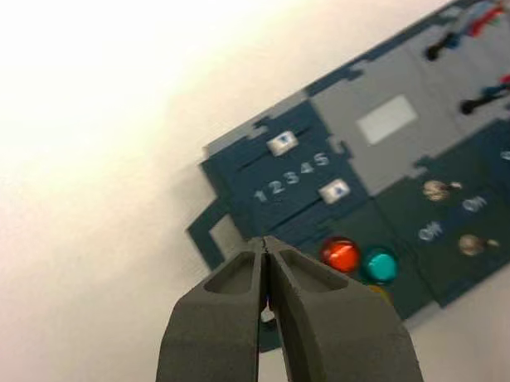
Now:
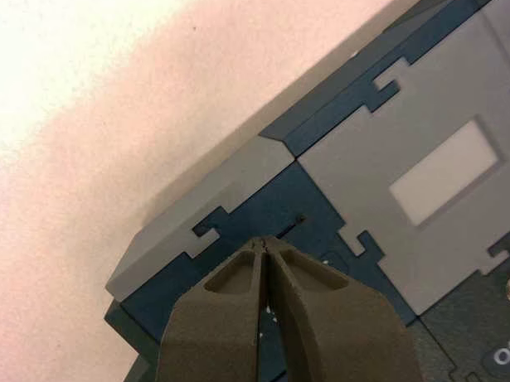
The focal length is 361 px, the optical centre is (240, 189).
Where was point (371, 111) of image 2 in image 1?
[348, 81]
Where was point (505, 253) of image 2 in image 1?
[424, 168]
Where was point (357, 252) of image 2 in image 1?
[336, 152]
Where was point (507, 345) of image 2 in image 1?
[426, 227]
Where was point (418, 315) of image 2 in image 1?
[371, 197]
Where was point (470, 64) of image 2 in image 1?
[399, 66]
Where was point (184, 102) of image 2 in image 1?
[248, 93]
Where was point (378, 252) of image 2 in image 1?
[348, 154]
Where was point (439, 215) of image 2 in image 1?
[384, 140]
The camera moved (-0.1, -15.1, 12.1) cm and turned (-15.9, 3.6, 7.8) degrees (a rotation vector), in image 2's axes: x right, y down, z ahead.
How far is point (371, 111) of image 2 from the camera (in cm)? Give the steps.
Same point in image 1: (348, 81)
Lens distortion: small
With the camera's turn undone = (348, 81) rotated by (15.9, -3.6, -7.8) degrees = (312, -53)
Parallax in y = -53 - 111 = -164 px
Pixels from centre = -53 - 189 = -242 px
Depth = (focal length * move down - pixels from centre * move ahead) / parallax = (361 * (-15.1) - (-242) * 12.1) / (-164) = (-5451.1 - (-2928.2)) / (-164) = -2522.9 / (-164) = 15.4 cm
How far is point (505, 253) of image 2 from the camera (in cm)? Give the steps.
Same point in image 1: (424, 168)
Lens distortion: small
With the camera's turn undone = (424, 168) rotated by (15.9, -3.6, -7.8) degrees = (396, 41)
Parallax in y = 41 - 253 = -212 px
Pixels from centre = 41 - 189 = -148 px
Depth = (focal length * move down - pixels from centre * move ahead) / parallax = (361 * (-15.1) - (-148) * 12.1) / (-212) = (-5451.1 - (-1790.8)) / (-212) = -3660.3 / (-212) = 17.3 cm
